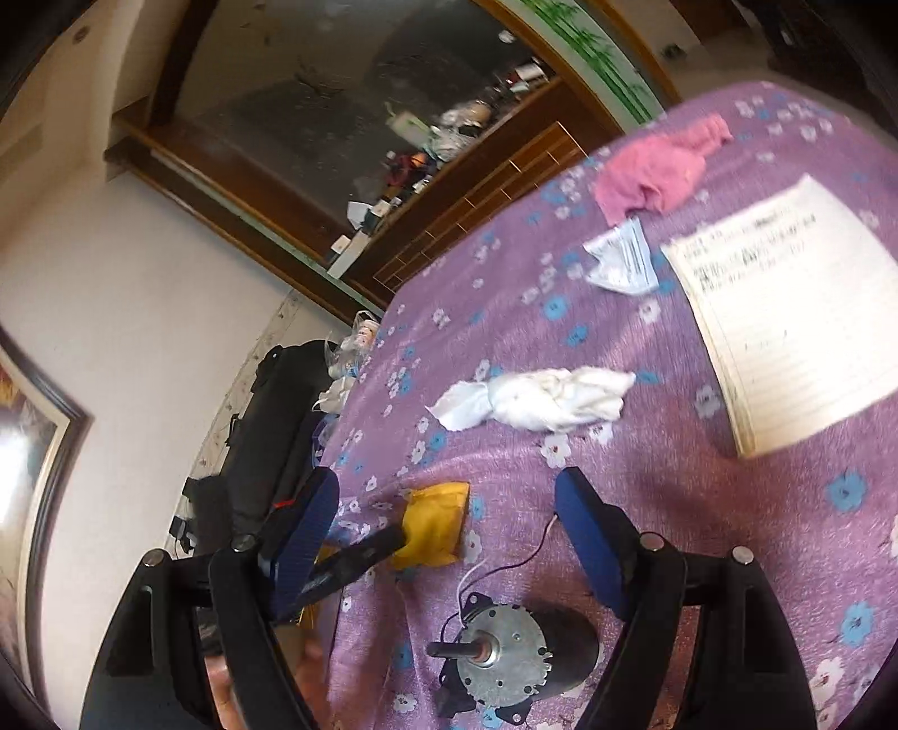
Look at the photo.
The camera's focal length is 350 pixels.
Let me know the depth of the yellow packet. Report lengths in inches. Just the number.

10.5

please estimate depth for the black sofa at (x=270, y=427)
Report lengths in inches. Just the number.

50.7

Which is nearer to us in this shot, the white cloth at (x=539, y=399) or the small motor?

small motor

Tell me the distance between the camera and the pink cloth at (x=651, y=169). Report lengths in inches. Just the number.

10.6

